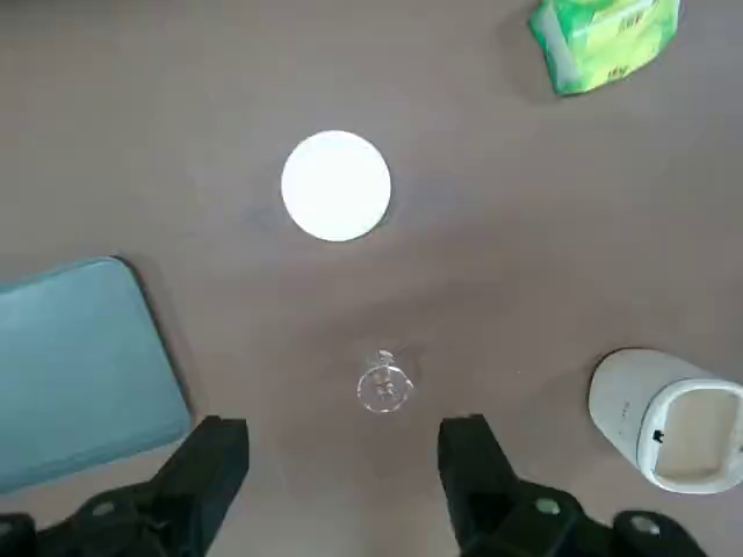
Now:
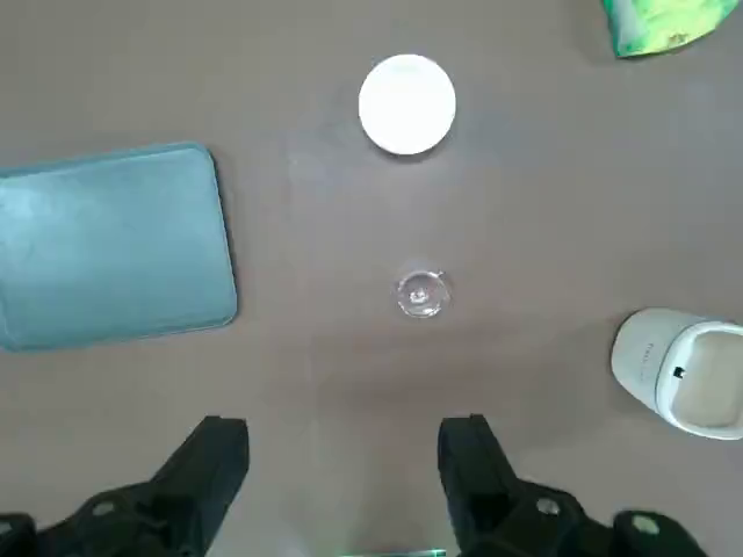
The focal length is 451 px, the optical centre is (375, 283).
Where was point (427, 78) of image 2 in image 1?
[354, 154]
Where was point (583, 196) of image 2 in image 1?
[540, 248]
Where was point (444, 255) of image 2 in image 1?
[402, 332]
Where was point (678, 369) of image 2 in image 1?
[658, 433]
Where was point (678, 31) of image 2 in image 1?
[618, 65]
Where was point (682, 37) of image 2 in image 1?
[622, 70]
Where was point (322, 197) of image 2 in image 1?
[260, 292]
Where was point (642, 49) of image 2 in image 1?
[582, 88]
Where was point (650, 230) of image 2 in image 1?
[613, 271]
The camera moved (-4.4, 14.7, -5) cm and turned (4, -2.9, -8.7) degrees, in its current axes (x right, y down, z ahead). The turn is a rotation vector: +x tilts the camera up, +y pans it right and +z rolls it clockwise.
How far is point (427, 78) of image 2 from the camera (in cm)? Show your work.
Match in image 1: (354, 154)
Lens distortion: small
Without the rotation = (354, 154) rotated by (-4, 2.9, 8.7) degrees = (394, 187)
Parallax in y = 187 - 78 = 109 px
Pixels from centre = 187 - 283 = -96 px
Depth = (focal length * move down - pixels from centre * move ahead) / parallax = (451 * 14.7 - (-96) * (-5)) / 109 = (6629.7 - 480) / 109 = 6149.7 / 109 = 56.4 cm
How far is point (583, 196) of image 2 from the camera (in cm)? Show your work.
Match in image 1: (540, 248)
Lens distortion: small
Without the rotation = (540, 248) rotated by (-4, 2.9, 8.7) degrees = (567, 307)
Parallax in y = 307 - 196 = 111 px
Pixels from centre = 307 - 283 = 24 px
Depth = (focal length * move down - pixels from centre * move ahead) / parallax = (451 * 14.7 - 24 * (-5)) / 111 = (6629.7 - (-120)) / 111 = 6749.7 / 111 = 60.8 cm
